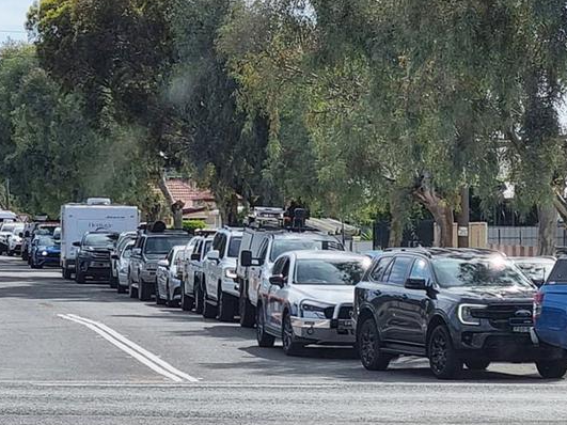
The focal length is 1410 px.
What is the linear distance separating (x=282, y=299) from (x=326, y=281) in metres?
0.92

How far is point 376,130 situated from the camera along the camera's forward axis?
27.6 meters

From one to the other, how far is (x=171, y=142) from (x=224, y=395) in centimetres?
3911

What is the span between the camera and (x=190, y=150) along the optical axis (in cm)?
4771

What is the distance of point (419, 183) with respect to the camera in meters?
35.1

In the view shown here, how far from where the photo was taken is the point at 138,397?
43.8 feet

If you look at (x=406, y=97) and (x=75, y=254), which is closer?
(x=406, y=97)

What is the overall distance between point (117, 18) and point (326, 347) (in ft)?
99.8

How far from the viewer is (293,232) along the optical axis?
27.6 m

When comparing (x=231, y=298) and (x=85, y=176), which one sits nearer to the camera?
(x=231, y=298)

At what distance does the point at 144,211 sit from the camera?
7828 cm

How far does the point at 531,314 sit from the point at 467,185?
29.5ft

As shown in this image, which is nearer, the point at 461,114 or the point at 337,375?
the point at 337,375

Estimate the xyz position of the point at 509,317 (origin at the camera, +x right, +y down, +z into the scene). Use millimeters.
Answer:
(3008, 1398, 18733)

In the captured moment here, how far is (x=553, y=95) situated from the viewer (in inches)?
946

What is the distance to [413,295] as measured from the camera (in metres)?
19.4

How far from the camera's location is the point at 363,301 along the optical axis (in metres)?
20.4

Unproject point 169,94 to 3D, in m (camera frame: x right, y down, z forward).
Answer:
(-3.92, -4.05, 48.44)

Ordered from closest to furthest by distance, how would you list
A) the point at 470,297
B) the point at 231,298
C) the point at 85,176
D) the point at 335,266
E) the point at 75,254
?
the point at 470,297 → the point at 335,266 → the point at 231,298 → the point at 75,254 → the point at 85,176

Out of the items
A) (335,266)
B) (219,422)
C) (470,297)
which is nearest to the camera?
(219,422)

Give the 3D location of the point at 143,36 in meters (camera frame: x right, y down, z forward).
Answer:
(-5.12, -6.43, 51.67)

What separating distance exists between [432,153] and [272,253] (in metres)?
3.49

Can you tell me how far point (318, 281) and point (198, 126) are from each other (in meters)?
24.5
